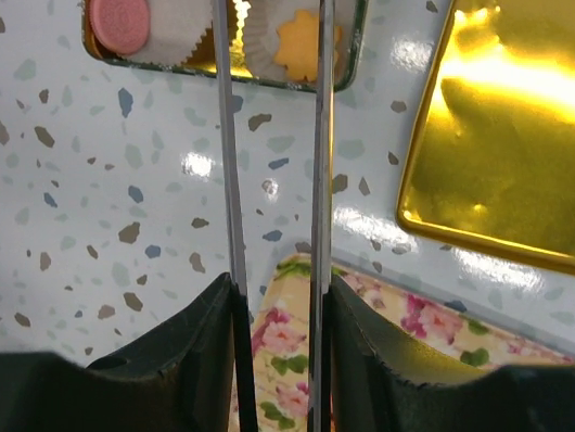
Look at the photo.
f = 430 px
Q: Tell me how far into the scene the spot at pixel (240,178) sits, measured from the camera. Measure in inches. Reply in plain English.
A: The z-distance from the camera to the spot at pixel (240,178) is 13.0 inches.
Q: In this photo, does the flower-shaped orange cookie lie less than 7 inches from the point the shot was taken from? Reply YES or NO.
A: NO
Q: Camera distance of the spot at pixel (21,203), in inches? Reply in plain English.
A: Looking through the camera, the spot at pixel (21,203) is about 15.1 inches away.
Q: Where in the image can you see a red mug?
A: I don't see the red mug anywhere in the frame.
